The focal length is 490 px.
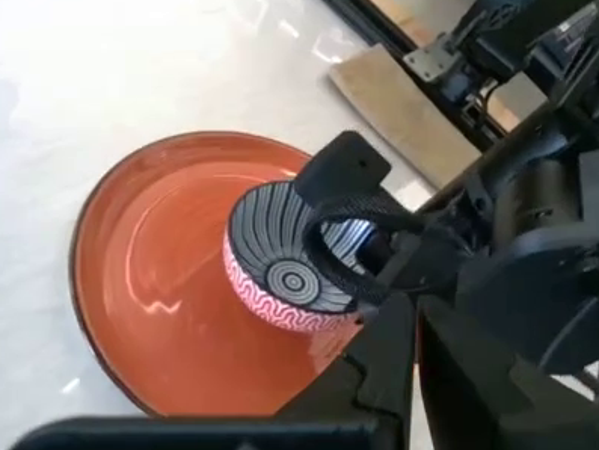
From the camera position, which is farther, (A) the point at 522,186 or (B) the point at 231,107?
(B) the point at 231,107

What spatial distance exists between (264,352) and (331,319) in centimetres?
7.7

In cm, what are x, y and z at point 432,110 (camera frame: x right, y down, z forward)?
(17.9, -15.3, 63.9)

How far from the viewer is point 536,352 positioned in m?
0.174

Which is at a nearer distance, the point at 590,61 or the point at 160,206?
the point at 590,61

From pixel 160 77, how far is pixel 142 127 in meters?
0.069

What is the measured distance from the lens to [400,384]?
0.064 meters

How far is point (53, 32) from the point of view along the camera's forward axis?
45.7 centimetres

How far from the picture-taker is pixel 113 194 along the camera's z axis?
359 millimetres

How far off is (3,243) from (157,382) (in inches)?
5.35

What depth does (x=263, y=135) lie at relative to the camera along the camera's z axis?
501mm

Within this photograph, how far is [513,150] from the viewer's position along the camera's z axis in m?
0.217

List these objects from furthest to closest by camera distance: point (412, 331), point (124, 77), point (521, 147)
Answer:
point (124, 77), point (521, 147), point (412, 331)

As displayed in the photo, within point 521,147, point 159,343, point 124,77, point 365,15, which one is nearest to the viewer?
point 521,147

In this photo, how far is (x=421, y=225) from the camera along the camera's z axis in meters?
0.263

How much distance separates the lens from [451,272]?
235 millimetres

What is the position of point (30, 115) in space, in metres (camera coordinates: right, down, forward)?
(-0.200, -0.083, 0.401)

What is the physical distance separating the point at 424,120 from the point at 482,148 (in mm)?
99

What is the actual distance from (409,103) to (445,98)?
0.250 feet

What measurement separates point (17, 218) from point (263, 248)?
170 millimetres

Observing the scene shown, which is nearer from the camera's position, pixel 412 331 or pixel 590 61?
pixel 412 331

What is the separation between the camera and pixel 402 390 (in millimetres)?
63

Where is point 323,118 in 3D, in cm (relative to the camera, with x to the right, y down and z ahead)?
(2.9, -12.1, 56.0)
